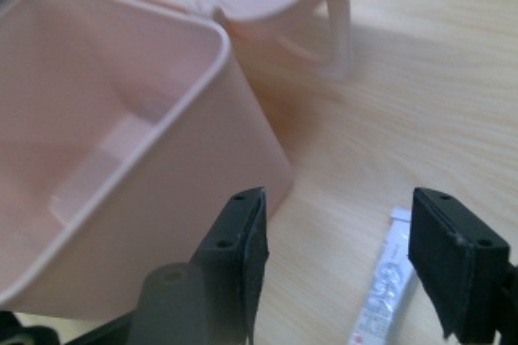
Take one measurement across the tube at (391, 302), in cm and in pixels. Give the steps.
Actual size ≈ 2.3 cm
Opposite edges: (368, 294), (406, 307)
Size in pixels = √((406 - 368)² + (307 - 294)²) = 40 px
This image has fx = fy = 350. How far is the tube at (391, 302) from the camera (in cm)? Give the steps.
Depth = focal length · actual size / size in pixels = 350 · 2.3 / 40 = 20.1 cm
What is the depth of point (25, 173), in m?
0.30
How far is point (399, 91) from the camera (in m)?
0.28
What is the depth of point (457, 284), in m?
0.07
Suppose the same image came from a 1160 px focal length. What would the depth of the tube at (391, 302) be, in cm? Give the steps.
Depth = focal length · actual size / size in pixels = 1160 · 2.3 / 40 = 66.7 cm
